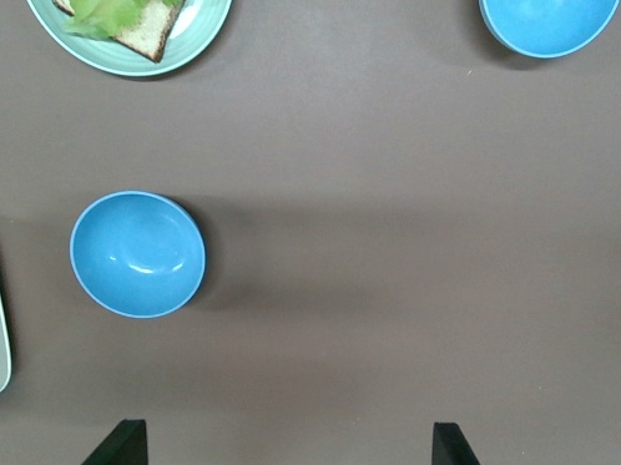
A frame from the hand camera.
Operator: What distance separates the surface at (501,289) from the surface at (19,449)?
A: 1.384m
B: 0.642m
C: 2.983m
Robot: B
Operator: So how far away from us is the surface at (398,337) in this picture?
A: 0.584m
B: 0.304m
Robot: A
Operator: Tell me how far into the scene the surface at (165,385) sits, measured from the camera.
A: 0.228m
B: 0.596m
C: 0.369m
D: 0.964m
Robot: B
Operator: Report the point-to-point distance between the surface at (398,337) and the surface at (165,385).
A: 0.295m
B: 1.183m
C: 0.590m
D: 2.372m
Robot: A
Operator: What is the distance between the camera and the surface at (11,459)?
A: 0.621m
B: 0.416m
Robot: A
